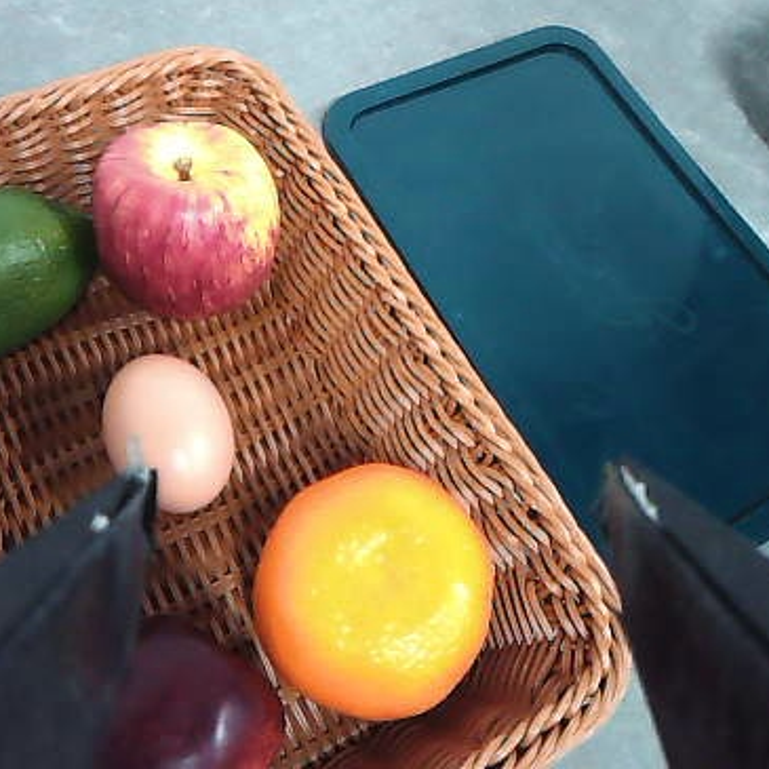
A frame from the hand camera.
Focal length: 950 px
Looking at the red apple near (186, 194), how wide is it? In centimetres, please. No need to be exact. Don't use digits.
Answer:
seven centimetres
From the camera, how far is the red apple near (186, 194)? In centimetres, please. No need to be exact. Don't use digits.
Answer:
thirty-four centimetres
Camera distance of the wicker basket near (336, 369)? In centimetres, please. No need to be exact. Don't use digits.
Answer:
thirty-eight centimetres
